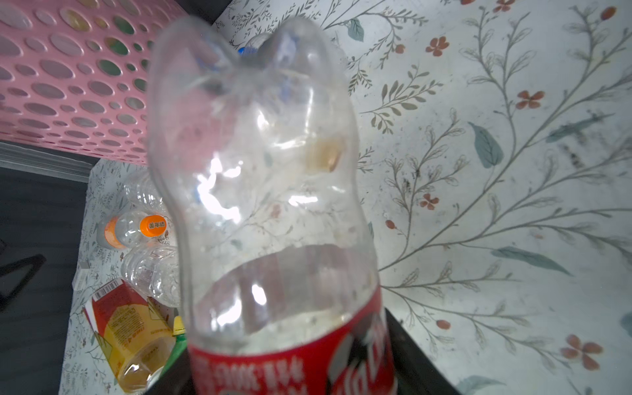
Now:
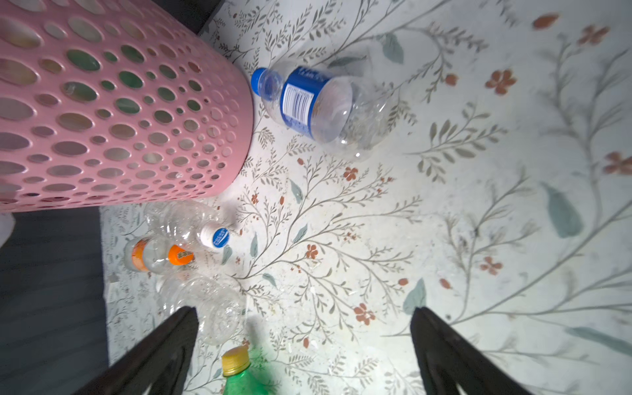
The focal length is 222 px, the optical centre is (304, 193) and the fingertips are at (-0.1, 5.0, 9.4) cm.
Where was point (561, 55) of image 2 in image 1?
[481, 21]
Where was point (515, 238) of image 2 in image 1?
[449, 174]
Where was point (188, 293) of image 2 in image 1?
[152, 254]
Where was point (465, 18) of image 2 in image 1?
[411, 2]
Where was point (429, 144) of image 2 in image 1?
[381, 103]
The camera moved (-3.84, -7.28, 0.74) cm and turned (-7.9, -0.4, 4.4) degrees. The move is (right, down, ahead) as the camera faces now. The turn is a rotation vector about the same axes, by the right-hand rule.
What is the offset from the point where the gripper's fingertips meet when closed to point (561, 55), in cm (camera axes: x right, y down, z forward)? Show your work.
Same point in image 1: (481, 21)
Lens distortion: small
Without the rotation = (481, 21) rotated by (7.9, 0.4, -4.4) degrees = (491, -52)
Disparity in y = -52 - 55 = -107 px
Pixels from centre = -52 - 193 = -245 px
Depth = (focal length × move down - pixels from centre × move ahead) / disparity = (222 × (-7.28) - (-245) × 0.74) / (-107) = (-1616.16 - (-181.3)) / (-107) = -1434.86 / (-107) = 13.4 cm
Right of the camera ≈ 15.6 cm
Down from the camera ≈ -7.7 cm
From the fingertips = (right, down, depth) - fingertips = (15.6, -7.7, 13.4) - (-0.1, 5.0, 9.4) = (15.7, -12.7, 4.0) cm
Between the fingers? no
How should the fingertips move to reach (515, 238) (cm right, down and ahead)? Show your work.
Same point in image 1: (449, 174)
Lens distortion: small
Without the rotation = (449, 174) rotated by (7.9, 0.4, -4.4) degrees = (452, 131)
Disparity in y = 131 - 238 = -107 px
Pixels from centre = 131 - 193 = -62 px
Depth = (focal length × move down - pixels from centre × move ahead) / disparity = (222 × (-7.28) - (-62) × 0.74) / (-107) = (-1616.16 - (-45.88)) / (-107) = -1570.28 / (-107) = 14.7 cm
Right of the camera = (x - centre x) × depth / focal length = (515 - 304) × 14.7 / 222 = 14.0 cm
Down from the camera = (y - centre y) × depth / focal length = (238 - 193) × 14.7 / 222 = 3.0 cm
From the fingertips = (right, down, depth) - fingertips = (14.0, 3.0, 14.7) - (-0.1, 5.0, 9.4) = (14.1, -2.0, 5.3) cm
Between the fingers? no
